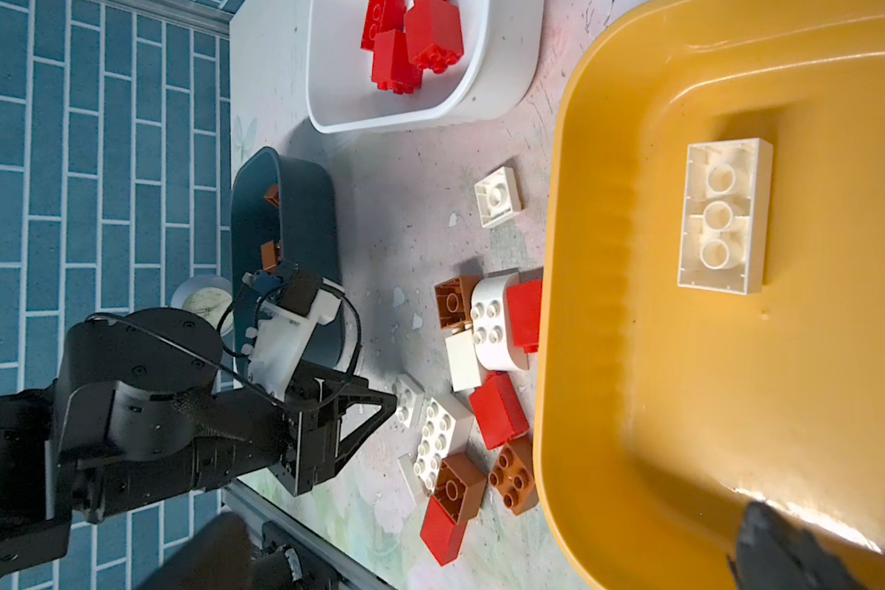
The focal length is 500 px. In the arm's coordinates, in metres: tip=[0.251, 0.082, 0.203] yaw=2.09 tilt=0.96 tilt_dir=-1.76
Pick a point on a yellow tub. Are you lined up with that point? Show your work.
Yellow tub: pixel (833, 396)
Going straight down, the gripper lands at: (791, 395)
Gap right in the picture ≈ 0.016 m
Gap up in the picture ≈ 0.002 m
Picture right, in the arm's axes = (cos(yaw), sin(yaw)) = (cos(2.09), sin(2.09)) = (-0.496, 0.868)
Picture up, in the arm's axes = (-sin(yaw), cos(yaw)) = (-0.868, -0.496)
Move = gap right × picture right + gap up × picture up = 0.016 × (-0.496, 0.868) + 0.002 × (-0.868, -0.496) = (-0.010, 0.013) m
Target = tip + move = (0.251, 0.082) + (-0.010, 0.013) = (0.241, 0.095) m
Distance to move = √((-0.010)² + 0.013²) = 0.016 m
Lined up (within 0.02 m)? 0.016 < 0.02, so yes
